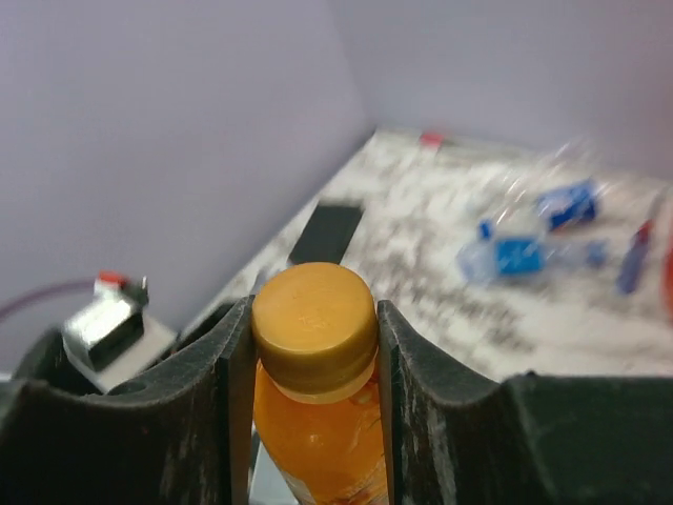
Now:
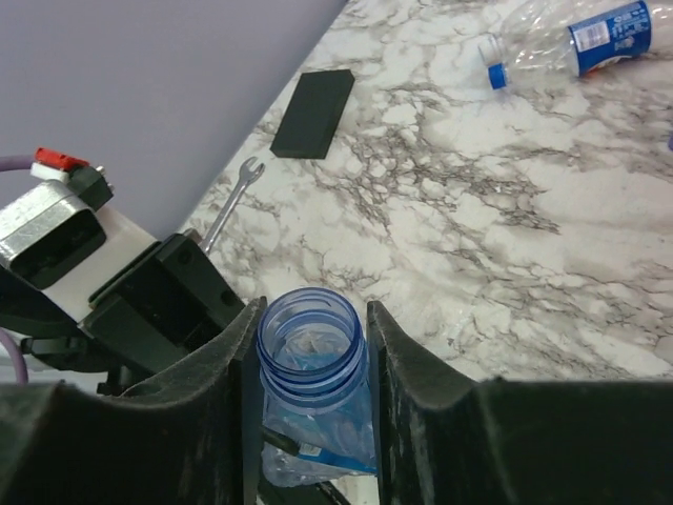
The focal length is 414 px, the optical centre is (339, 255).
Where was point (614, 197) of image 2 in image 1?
[578, 327]
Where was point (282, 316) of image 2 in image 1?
moved
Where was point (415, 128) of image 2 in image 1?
[415, 256]
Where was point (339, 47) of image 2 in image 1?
[351, 183]
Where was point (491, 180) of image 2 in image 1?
[478, 305]
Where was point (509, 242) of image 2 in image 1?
[494, 358]
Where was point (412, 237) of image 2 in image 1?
hidden
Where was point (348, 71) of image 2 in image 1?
[358, 206]
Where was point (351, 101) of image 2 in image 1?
[360, 229]
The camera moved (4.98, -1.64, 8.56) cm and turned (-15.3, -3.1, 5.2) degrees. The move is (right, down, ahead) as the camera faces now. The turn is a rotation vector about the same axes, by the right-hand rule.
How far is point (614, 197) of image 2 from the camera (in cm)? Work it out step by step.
Same point in image 1: (578, 327)
Lens distortion: small
Corrected for the turn = (578, 327) rotated by (15.3, 3.1, -5.2) degrees = (609, 193)
Shift in x = 609 - 614 = -5 px, too small to triangulate
Depth ~ 44.4 cm
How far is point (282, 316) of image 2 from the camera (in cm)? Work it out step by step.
Same point in image 1: it moved, so can't triangulate
Depth ~ 12.9 cm
